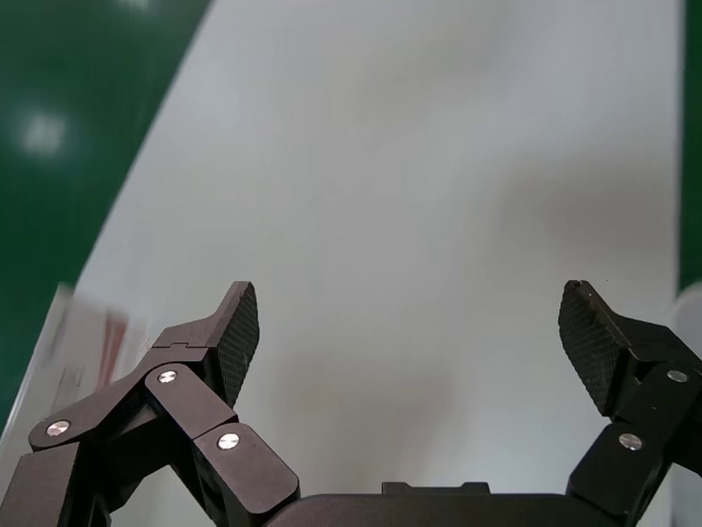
**Question:** I want the one farther from the camera, the spot at pixel (x=80, y=425) or the spot at pixel (x=377, y=214).
**Answer:** It's the spot at pixel (x=377, y=214).

**Question:** In this picture, how far from the camera is the spot at pixel (x=79, y=424), in centimetres? Round it.
**Answer:** The camera is 10 cm from the spot at pixel (x=79, y=424).

**Question:** How far from the camera would you say the spot at pixel (x=498, y=158) is, in centimetres? Round it.
**Answer:** Approximately 48 cm.

